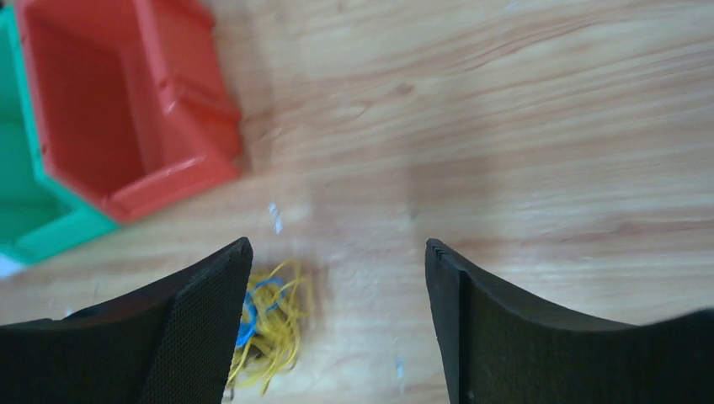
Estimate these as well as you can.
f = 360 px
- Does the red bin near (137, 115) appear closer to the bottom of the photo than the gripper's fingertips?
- no
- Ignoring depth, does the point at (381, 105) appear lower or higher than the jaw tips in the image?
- higher
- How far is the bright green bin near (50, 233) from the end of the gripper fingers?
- ~29.5 centimeters
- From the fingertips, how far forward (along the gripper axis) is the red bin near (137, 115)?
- ~19.0 centimeters
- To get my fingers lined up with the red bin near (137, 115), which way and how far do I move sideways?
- 19.3 centimeters left
